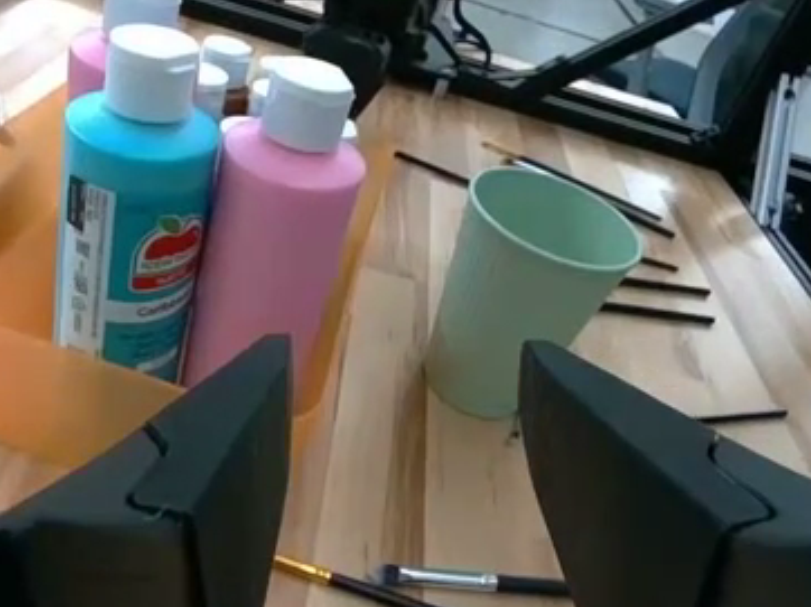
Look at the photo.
If this image had been mistakenly mirrored left-to-right, on which side of the small blue bottle at pixel column 142, row 139 would the taller pink bottle at pixel column 290, row 169 appear, left or right?
a: right b: left
b: left

Suppose a check flags an error unless the small blue bottle at pixel column 142, row 139 sits left of the gripper from the camera's view. Would the check pass?
a: yes b: no
a: yes

